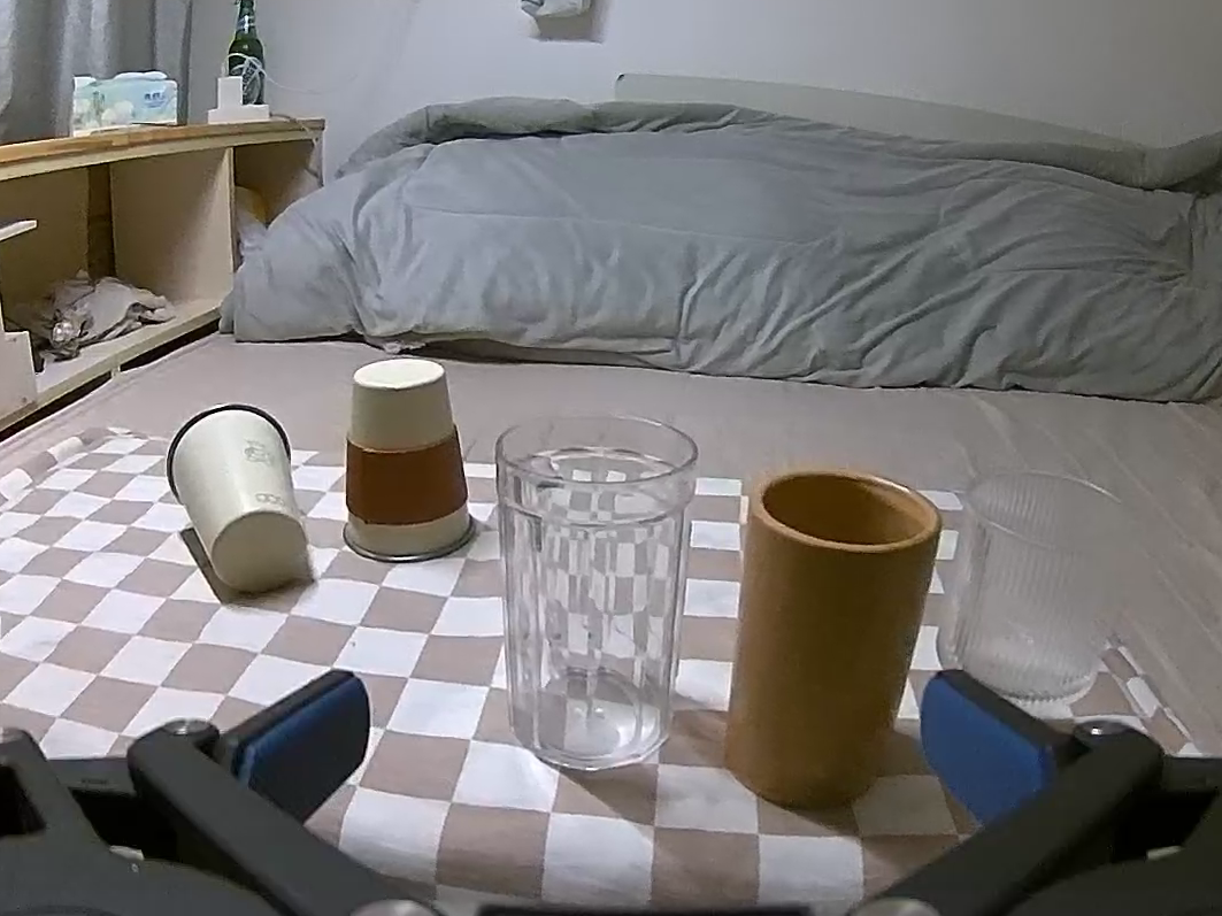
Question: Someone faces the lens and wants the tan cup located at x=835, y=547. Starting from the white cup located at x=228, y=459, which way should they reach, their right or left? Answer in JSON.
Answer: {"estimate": "left"}

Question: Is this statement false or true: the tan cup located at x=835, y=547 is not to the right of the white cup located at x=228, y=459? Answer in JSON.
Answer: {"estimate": "false"}

